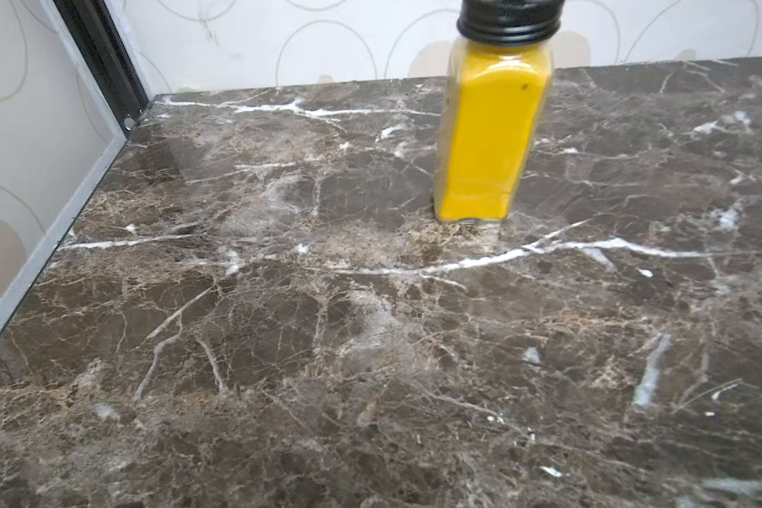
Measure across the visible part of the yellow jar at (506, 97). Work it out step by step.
True size ≈ 4.4 cm
Edge pixels: (447, 87), (543, 104)
Apparent size = sqrt((543 - 447)^2 + (104 - 87)^2) = 97 px
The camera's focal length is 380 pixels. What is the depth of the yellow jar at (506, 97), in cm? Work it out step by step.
Distance = focal length * true size / apparent size = 380 * 4.4 / 97 = 17.2 cm
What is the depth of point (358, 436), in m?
0.17
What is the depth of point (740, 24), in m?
0.33
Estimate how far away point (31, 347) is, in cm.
22.1
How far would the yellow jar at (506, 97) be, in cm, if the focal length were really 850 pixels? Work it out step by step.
Distance = focal length * true size / apparent size = 850 * 4.4 / 97 = 38.6 cm
